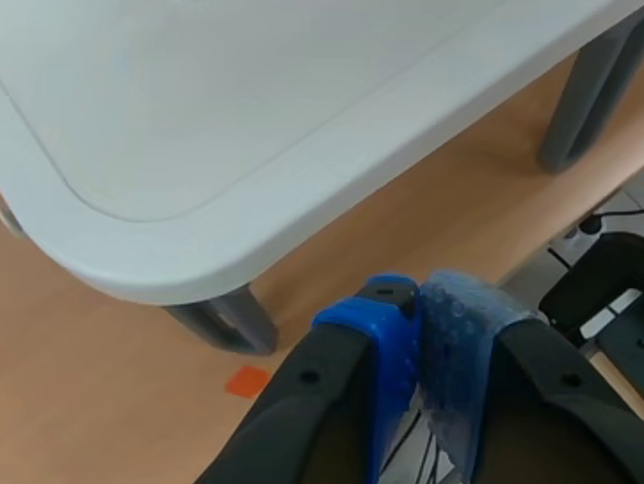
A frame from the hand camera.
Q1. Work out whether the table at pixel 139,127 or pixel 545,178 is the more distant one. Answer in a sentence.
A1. Pixel 545,178 sits farther back.

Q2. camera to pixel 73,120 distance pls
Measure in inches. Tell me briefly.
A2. Maybe 10.1 in.

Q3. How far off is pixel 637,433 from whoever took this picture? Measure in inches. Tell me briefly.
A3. 3.0 in or so.

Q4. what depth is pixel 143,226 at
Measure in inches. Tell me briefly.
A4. 9.6 in from the camera.

